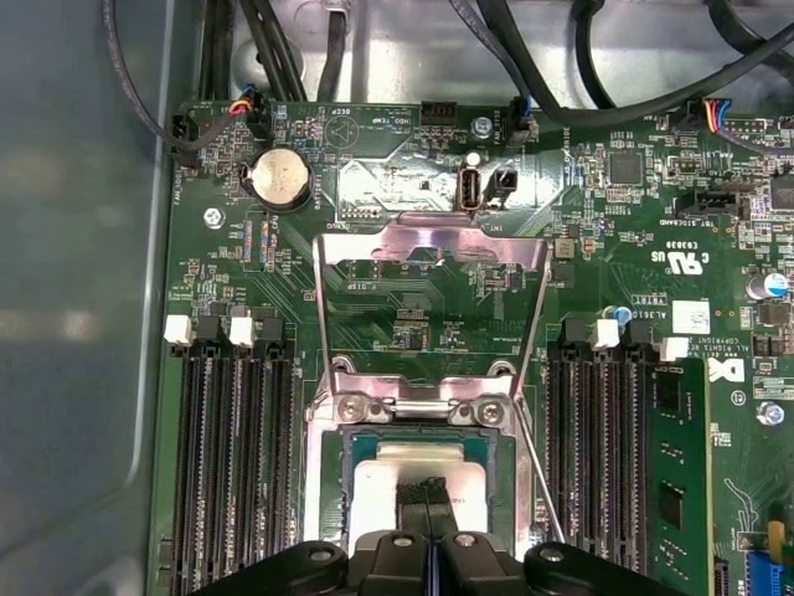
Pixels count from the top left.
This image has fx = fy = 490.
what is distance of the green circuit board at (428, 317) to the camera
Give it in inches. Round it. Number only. 7
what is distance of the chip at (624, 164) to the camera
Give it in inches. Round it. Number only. 7
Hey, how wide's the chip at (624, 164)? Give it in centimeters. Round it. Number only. 1
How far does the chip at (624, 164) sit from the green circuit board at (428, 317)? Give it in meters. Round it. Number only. 0.09
